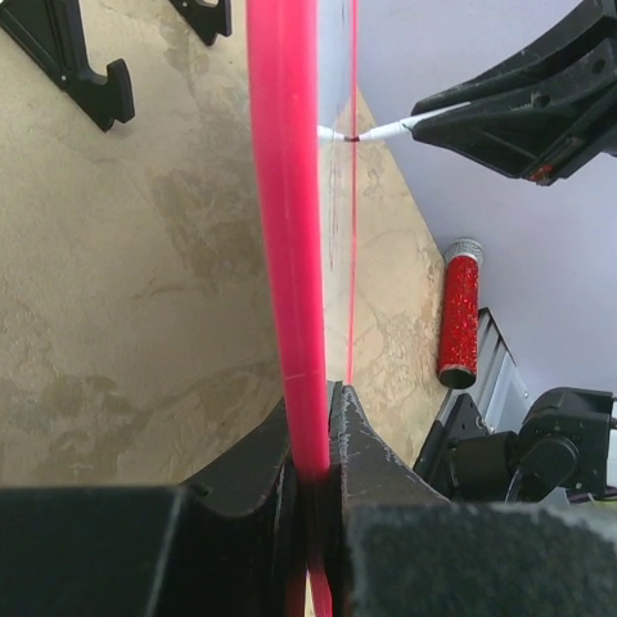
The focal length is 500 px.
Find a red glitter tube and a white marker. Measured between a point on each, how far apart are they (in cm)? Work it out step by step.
Red glitter tube: pixel (464, 256), depth ≈ 64.8 cm
White marker: pixel (399, 127), depth ≈ 32.7 cm
Gap in the image plane ≈ 12.5 cm
Depth gap = 64.8 - 32.7 = 32.1 cm
Straight-line distance = √(gap in the image plane² + depth gap²) = √(12.5² + 32.1²) = 34.4 cm
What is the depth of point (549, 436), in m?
0.391
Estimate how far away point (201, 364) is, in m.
0.288
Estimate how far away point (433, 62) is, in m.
0.599
